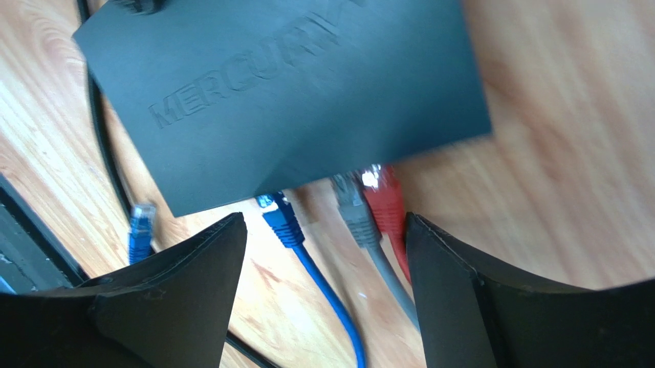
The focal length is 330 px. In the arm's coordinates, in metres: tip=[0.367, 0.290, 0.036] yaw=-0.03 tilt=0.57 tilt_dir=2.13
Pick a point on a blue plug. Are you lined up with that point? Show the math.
Blue plug: at (283, 222)
Going straight down, the gripper lands at: (334, 202)
Gap right in the image ≈ -0.021 m
Gap up in the image ≈ -0.007 m
Image right, in the arm's axes = (cos(yaw), sin(yaw)) = (cos(-0.03), sin(-0.03)) = (1.000, -0.030)
Image up, in the arm's axes = (-sin(yaw), cos(yaw)) = (0.030, 1.000)
Move = gap right × image right + gap up × image up = -0.021 × (1.000, -0.030) + (-0.007) × (0.030, 1.000) = (-0.021, -0.006) m
Goal = tip + move = (0.367, 0.290) + (-0.021, -0.006) = (0.346, 0.284) m
Distance to move = √((-0.021)² + (-0.006)²) = 0.022 m
Lined up (within 0.02 m)? 0.022 ≥ 0.02, so no
